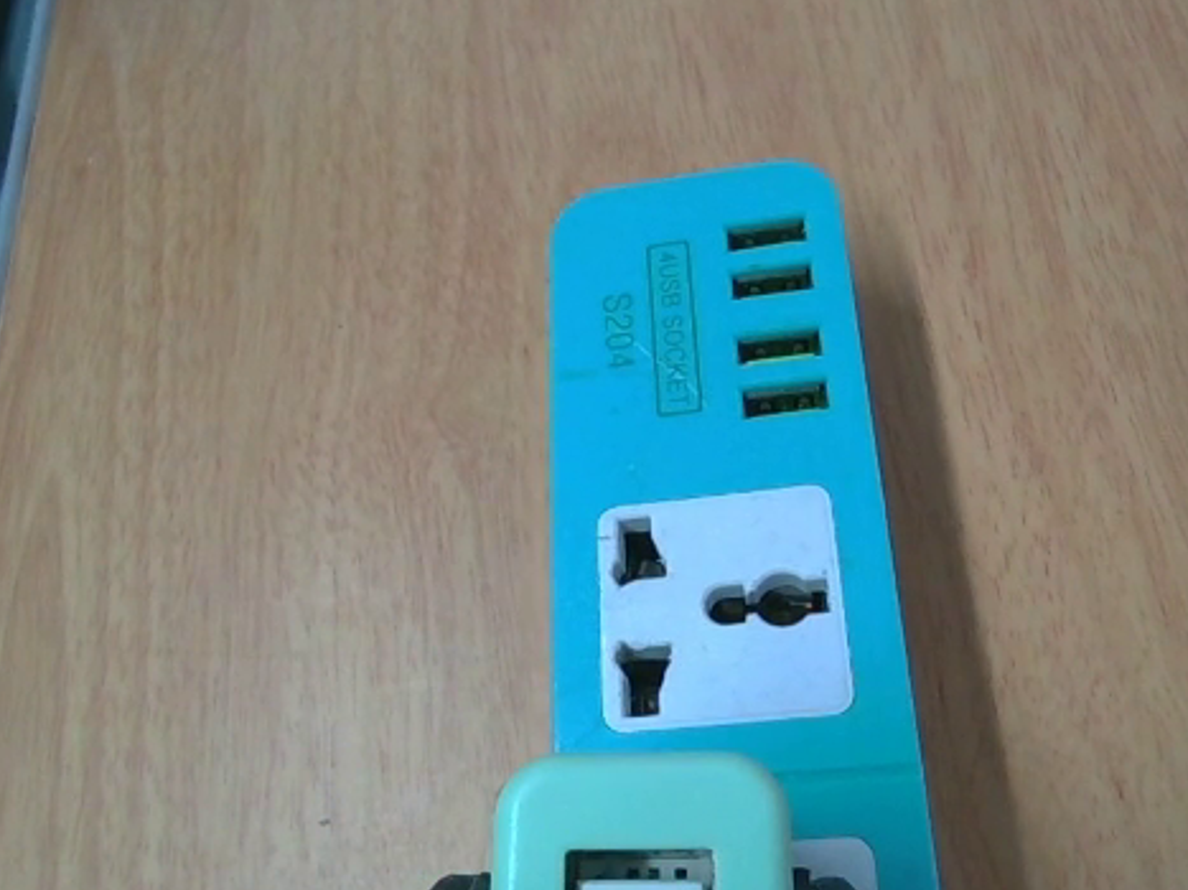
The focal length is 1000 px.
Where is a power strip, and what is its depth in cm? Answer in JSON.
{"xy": [728, 609], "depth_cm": 14.3}
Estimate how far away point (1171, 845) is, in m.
0.146
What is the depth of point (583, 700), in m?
0.138
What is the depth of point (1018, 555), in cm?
16.6
